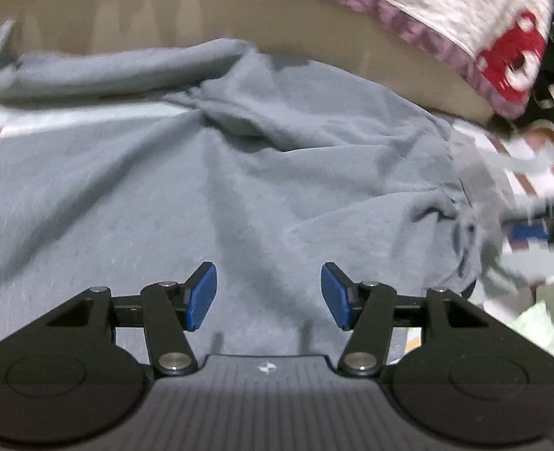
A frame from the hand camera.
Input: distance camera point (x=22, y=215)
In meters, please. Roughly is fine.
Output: 0.25 m
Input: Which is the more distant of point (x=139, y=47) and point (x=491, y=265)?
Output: point (x=139, y=47)
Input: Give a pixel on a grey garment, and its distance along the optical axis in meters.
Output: (x=177, y=188), 0.31 m
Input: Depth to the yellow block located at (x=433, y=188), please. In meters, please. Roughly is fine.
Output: I can't tell, because I don't see any yellow block.
